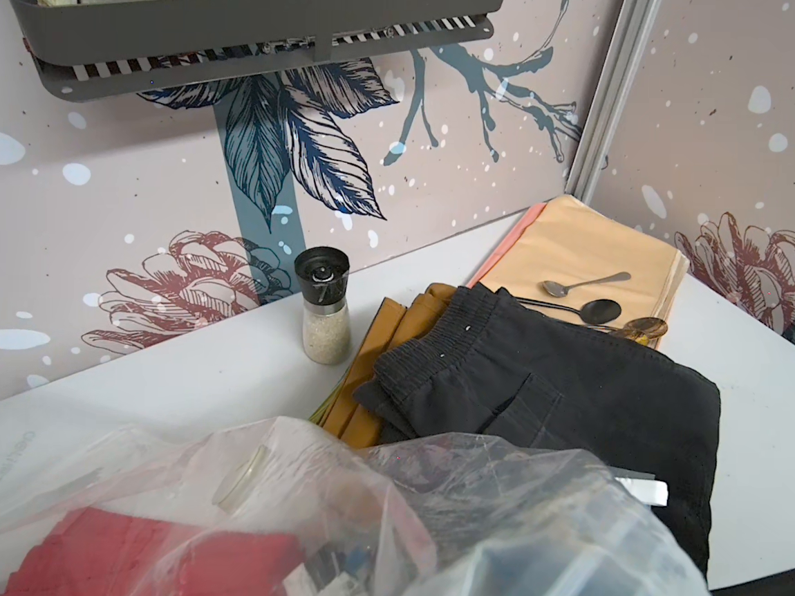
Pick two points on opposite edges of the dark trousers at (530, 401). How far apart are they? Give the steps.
Physical size ≈ 26.8 cm
Edges: (397, 347), (714, 476)
Size in pixels = √((714 − 397)² + (476 − 347)²) = 342 px
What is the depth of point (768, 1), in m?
0.61
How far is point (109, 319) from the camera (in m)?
0.59
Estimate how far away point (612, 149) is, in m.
0.87
